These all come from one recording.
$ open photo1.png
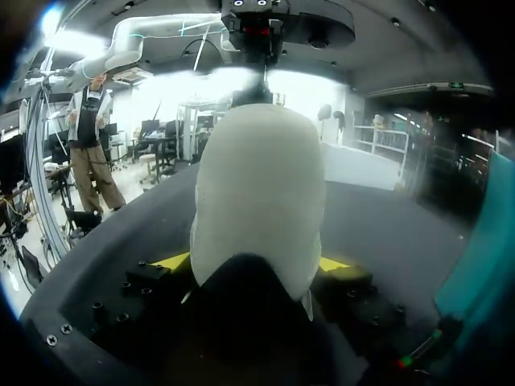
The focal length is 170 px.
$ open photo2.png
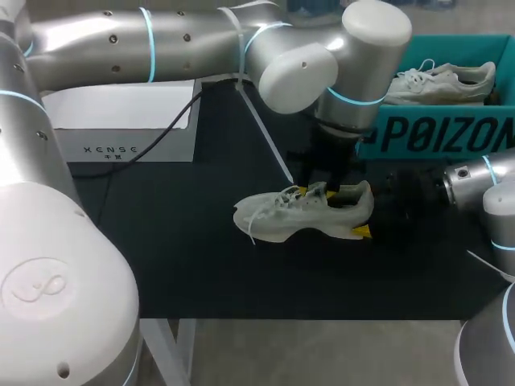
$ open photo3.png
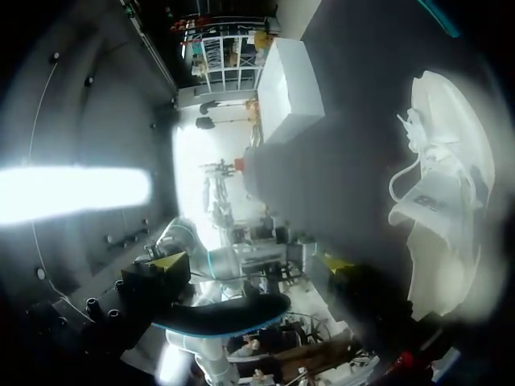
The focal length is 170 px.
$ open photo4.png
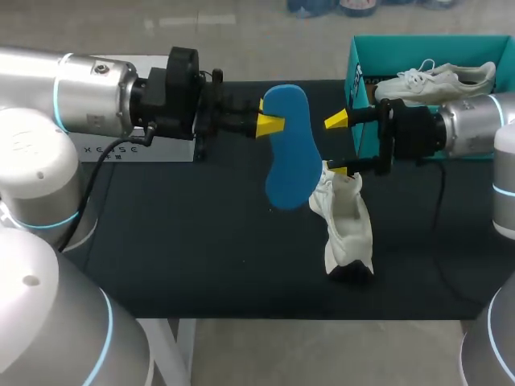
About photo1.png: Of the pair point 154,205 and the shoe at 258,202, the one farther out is point 154,205.
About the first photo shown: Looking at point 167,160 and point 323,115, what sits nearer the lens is point 167,160.
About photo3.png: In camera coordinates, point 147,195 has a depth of 3.7 meters.
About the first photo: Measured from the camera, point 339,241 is 0.2 meters away.
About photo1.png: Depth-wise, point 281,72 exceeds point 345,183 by 3.3 meters.
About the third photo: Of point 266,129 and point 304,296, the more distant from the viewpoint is point 304,296.
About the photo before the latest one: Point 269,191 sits 1.3 meters from the camera.
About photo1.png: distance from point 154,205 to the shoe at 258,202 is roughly 0.2 meters
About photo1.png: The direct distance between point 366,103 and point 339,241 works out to 5.9 meters.
